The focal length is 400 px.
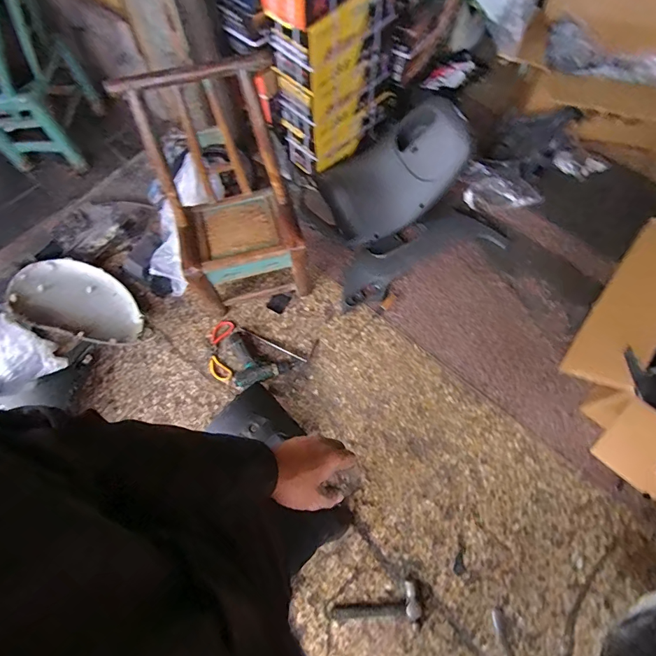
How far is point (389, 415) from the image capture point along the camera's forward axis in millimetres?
1402

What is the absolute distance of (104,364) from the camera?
4.787 ft

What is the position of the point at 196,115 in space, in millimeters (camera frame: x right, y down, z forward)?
(-514, -828, 1572)

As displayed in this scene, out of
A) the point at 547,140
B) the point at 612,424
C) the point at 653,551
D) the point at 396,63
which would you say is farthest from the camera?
the point at 547,140

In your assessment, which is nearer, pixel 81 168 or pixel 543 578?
pixel 543 578

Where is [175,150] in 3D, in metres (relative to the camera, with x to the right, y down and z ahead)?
(-0.619, -0.721, 1.632)

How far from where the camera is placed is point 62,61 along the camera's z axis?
1598 millimetres

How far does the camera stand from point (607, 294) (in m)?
1.371

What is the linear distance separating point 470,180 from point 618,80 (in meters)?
0.723

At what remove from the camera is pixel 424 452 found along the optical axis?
4.449ft

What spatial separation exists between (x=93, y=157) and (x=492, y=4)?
5.731ft

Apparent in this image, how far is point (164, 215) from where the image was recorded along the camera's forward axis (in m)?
1.568

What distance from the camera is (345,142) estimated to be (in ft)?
5.639

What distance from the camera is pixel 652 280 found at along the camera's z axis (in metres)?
1.331

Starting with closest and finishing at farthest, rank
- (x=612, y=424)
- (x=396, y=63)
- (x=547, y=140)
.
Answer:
(x=612, y=424), (x=396, y=63), (x=547, y=140)

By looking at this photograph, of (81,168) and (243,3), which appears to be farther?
(81,168)

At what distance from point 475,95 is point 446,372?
5.235 feet

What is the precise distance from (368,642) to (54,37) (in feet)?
7.722

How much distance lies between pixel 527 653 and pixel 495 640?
0.105m

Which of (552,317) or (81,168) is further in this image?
(81,168)

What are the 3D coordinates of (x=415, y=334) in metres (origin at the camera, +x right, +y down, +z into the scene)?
(0.329, 0.025, 1.511)

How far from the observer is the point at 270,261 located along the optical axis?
1284 mm

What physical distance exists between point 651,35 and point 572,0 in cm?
40.7
